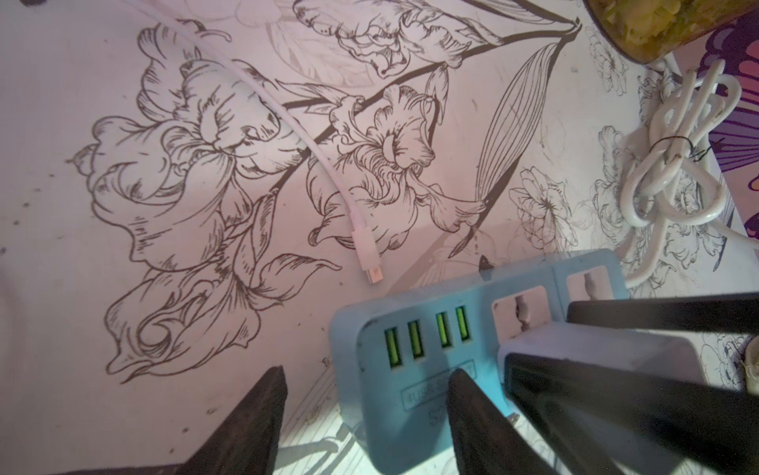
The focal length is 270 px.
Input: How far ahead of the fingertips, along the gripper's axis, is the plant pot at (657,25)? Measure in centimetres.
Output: approx. 22.0 centimeters
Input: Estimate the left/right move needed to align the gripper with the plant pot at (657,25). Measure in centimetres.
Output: right 25.2 centimeters
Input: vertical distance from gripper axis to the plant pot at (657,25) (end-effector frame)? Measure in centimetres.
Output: up 13.4 centimeters
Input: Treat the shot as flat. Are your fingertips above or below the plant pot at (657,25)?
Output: below
